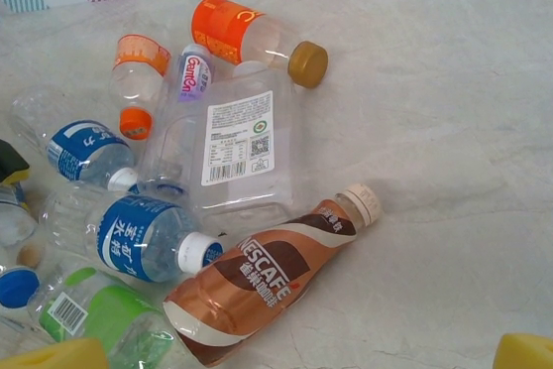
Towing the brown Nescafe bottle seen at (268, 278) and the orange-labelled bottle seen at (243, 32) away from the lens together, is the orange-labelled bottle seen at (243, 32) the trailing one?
no

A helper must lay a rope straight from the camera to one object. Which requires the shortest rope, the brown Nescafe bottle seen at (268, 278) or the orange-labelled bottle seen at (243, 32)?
the brown Nescafe bottle

